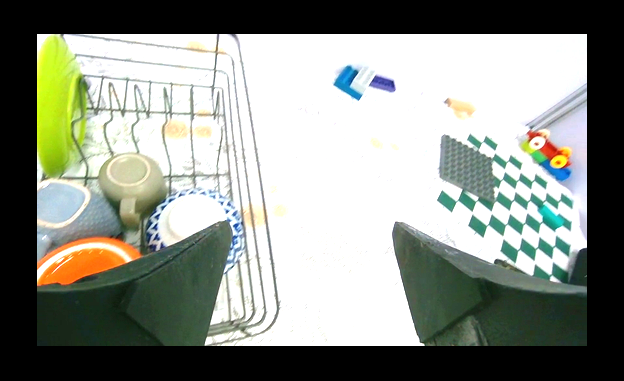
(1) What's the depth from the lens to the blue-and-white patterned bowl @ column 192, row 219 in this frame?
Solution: 294 mm or so.
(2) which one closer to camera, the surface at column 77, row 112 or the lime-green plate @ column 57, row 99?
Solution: The lime-green plate @ column 57, row 99 sits closer.
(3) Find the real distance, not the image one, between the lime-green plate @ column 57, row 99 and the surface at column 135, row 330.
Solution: 301 mm or so.
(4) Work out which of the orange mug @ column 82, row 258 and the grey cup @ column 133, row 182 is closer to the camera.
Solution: Should be the orange mug.
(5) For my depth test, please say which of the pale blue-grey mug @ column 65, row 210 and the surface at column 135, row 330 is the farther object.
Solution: The pale blue-grey mug @ column 65, row 210, by depth.
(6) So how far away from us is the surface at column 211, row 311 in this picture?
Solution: Estimated at 123 mm.
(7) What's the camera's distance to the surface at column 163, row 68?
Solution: About 473 mm from the camera.
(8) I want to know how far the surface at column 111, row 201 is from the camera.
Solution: 293 mm from the camera.
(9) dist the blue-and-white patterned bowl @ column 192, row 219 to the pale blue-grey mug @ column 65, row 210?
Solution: About 103 mm.
